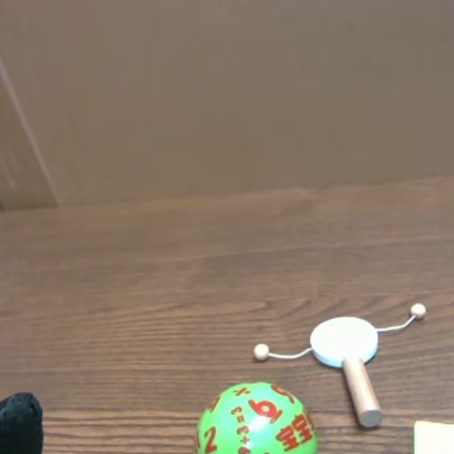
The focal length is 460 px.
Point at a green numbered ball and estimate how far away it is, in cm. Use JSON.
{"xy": [255, 439], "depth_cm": 21.8}
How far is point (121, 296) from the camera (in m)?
0.449
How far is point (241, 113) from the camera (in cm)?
56.8
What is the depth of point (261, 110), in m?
0.563
